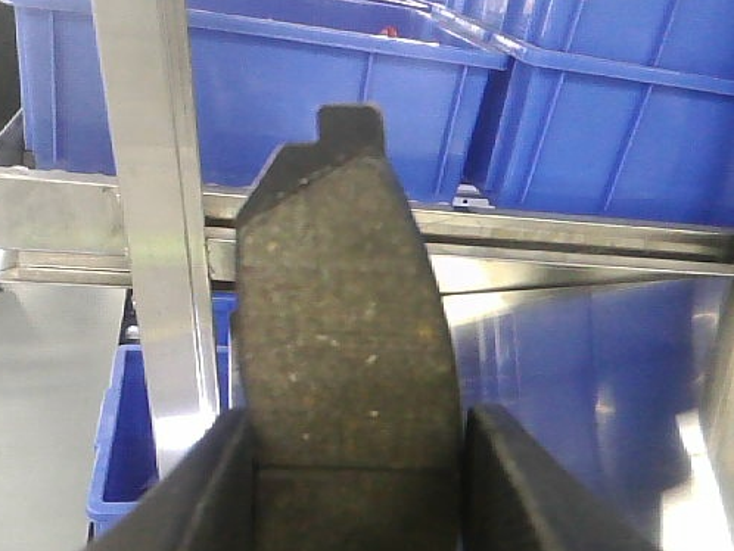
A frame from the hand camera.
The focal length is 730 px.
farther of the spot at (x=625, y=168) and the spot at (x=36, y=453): The spot at (x=36, y=453).
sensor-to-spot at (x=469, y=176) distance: 85.3 cm.
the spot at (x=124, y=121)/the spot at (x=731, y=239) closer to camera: The spot at (x=124, y=121).
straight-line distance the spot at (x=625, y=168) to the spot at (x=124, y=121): 52.0 cm.
